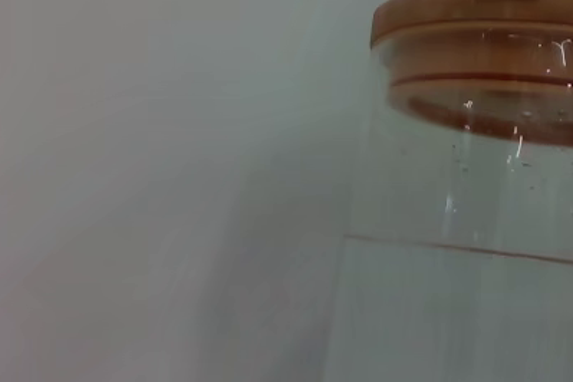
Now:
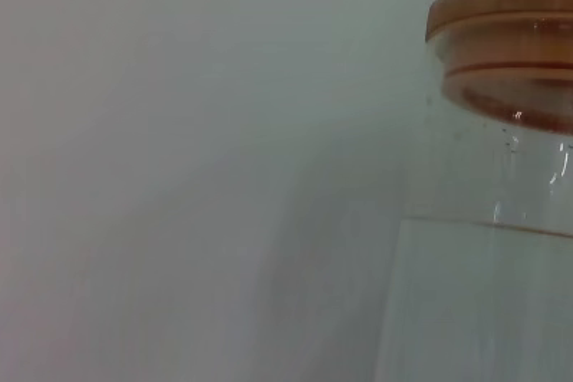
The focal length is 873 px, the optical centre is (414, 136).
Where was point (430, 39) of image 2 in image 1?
[374, 46]
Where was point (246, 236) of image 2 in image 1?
[183, 253]
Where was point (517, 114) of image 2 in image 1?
[466, 127]
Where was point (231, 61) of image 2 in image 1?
[166, 68]
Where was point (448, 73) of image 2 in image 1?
[394, 83]
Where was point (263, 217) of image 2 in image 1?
[201, 233]
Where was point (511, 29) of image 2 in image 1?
[459, 38]
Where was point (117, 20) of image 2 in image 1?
[41, 26]
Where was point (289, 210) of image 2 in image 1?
[229, 225]
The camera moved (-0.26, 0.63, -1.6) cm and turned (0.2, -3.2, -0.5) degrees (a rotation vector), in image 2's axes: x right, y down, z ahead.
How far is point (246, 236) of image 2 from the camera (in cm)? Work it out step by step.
Match in image 1: (183, 253)
Lens distortion: small
With the camera's turn undone = (183, 253) rotated by (-0.2, 3.2, 0.5) degrees = (233, 253)
Disparity in y = 253 - 236 = 17 px
Pixels from centre = 253 - 136 = 117 px
Depth = (focal length * move down - pixels from centre * move ahead) / disparity = (873 * 0.63 - 117 * (-1.6)) / 17 = (549.99 - (-187.2)) / 17 = 737.19 / 17 = 43.4 cm
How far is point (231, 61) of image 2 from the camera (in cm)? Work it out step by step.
Match in image 1: (166, 68)
Lens distortion: small
With the camera's turn undone = (166, 68) rotated by (-0.2, 3.2, 0.5) degrees = (219, 70)
Disparity in x = 219 - 231 = -12 px
Pixels from centre = 219 - 414 = -195 px
Depth = (focal length * move right - pixels from centre * move ahead) / disparity = (873 * (-0.26) - (-195) * (-1.6)) / (-12) = (-226.98 - 312) / (-12) = -538.98 / (-12) = 44.9 cm
